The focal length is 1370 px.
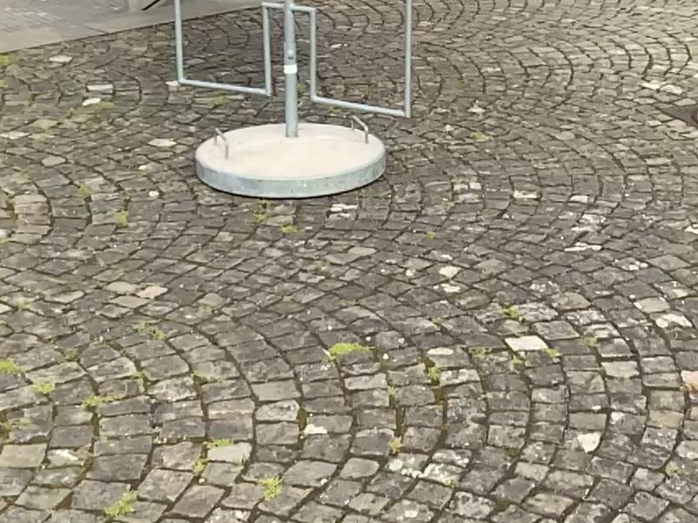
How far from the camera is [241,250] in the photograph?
3.98 m

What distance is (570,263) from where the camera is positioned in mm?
3832

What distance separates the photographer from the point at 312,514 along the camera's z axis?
2.68m

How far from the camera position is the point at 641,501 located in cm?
268

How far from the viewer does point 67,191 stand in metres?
4.46

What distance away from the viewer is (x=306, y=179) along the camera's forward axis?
4473 mm

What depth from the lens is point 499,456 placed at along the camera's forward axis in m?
2.85

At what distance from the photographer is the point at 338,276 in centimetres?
379

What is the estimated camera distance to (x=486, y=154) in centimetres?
475
